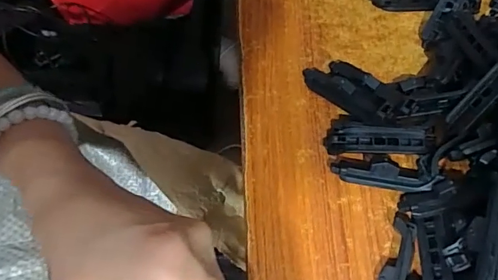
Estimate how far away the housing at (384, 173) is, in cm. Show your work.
Endpoints: (330, 164), (435, 183)
True span ≈ 7.2 cm
Apparent span = √((435 - 330)² + (183 - 164)²) = 107 px
Focal length ≈ 420 px
Depth = focal length × true span / apparent span = 420 × 7.2 / 107 = 28.3 cm
